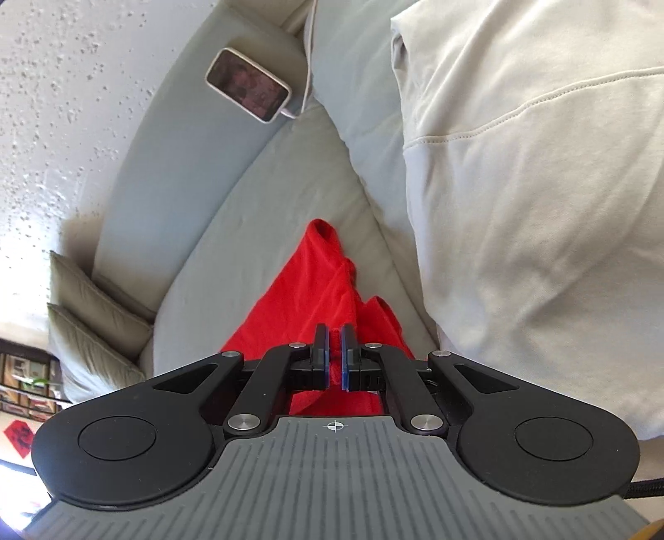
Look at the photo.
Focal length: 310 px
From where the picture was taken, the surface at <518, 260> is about 110 millimetres away.
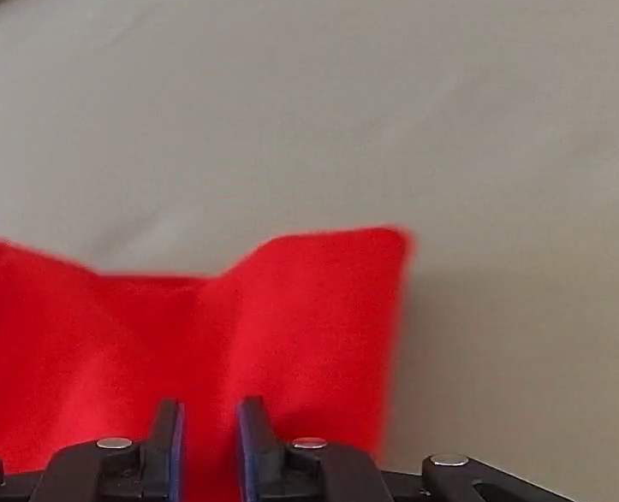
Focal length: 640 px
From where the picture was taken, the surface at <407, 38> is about 307 millimetres away.
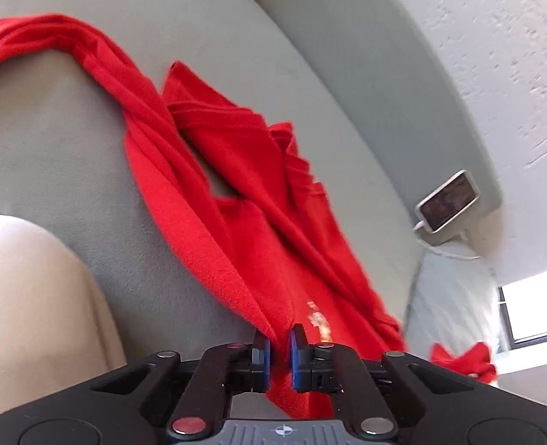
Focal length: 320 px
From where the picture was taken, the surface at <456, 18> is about 567 millimetres away.
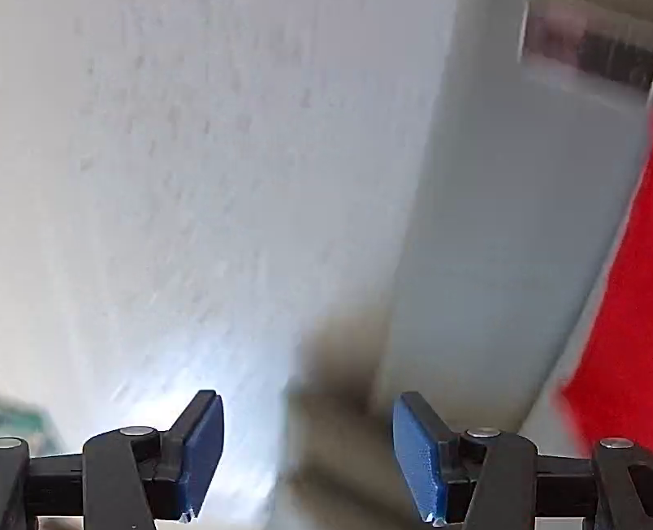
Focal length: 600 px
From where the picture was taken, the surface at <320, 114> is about 859 millimetres away.
